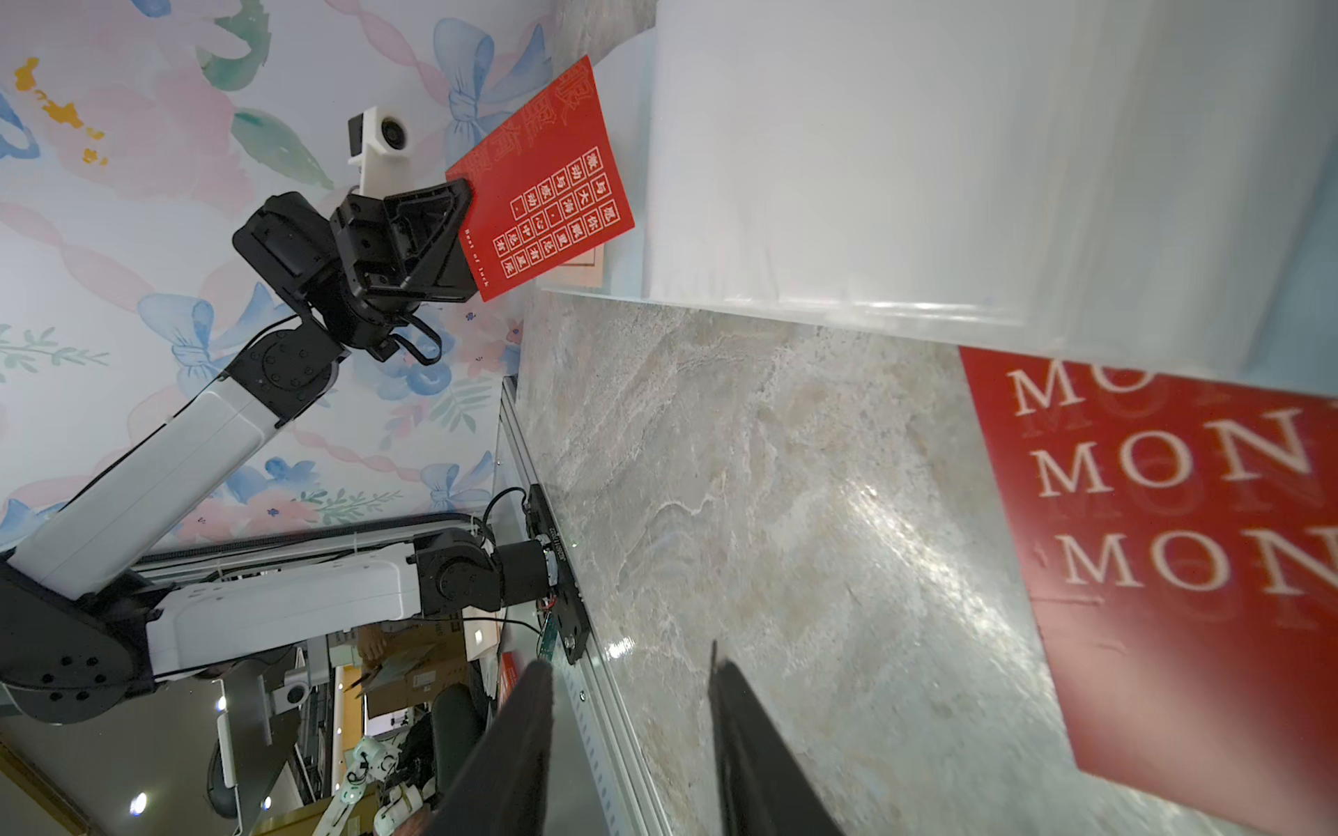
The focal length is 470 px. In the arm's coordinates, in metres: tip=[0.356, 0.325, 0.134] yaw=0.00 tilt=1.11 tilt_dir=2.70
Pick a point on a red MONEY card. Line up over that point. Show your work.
Red MONEY card: at (550, 207)
Where the gripper would land: (965, 573)
Offset right in the picture ≈ -0.214 m
Offset up in the picture ≈ 0.159 m
Picture right, in the arm's axes = (cos(yaw), sin(yaw)) = (cos(0.00), sin(0.00)) = (1.000, 0.000)
Picture up, in the arm's axes = (-sin(yaw), cos(yaw)) = (0.000, 1.000)
Move = offset right * picture right + offset up * picture up = -0.214 * (1.000, 0.000) + 0.159 * (0.000, 1.000) = (-0.214, 0.159) m
Target = tip + move = (0.356, 0.325) + (-0.214, 0.159) = (0.142, 0.484) m
Distance to move = sqrt((-0.214)^2 + 0.159^2) = 0.267 m
Lined up to begin with (within 0.02 m)? 0.267 >= 0.02, so no
